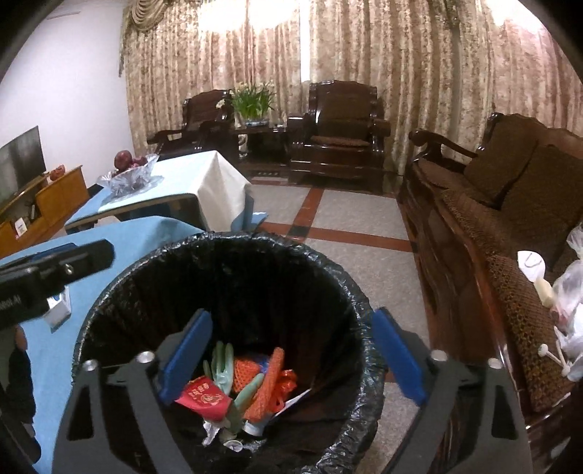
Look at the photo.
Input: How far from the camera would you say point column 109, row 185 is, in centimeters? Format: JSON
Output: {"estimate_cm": 54}
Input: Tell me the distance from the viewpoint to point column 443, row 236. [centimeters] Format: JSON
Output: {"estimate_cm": 74}
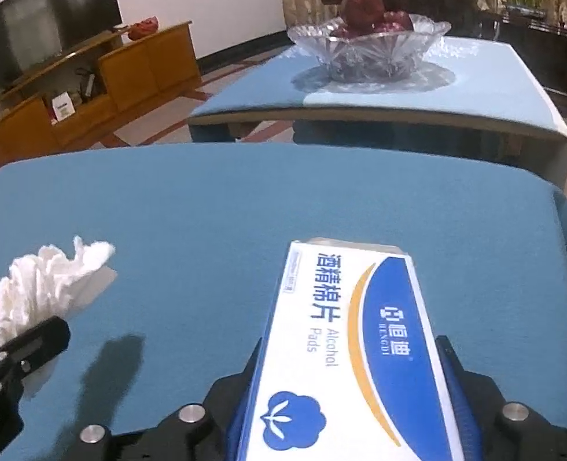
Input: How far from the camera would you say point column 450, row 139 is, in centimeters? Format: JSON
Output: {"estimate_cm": 41}
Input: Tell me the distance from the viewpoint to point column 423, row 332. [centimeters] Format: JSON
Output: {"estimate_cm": 10}
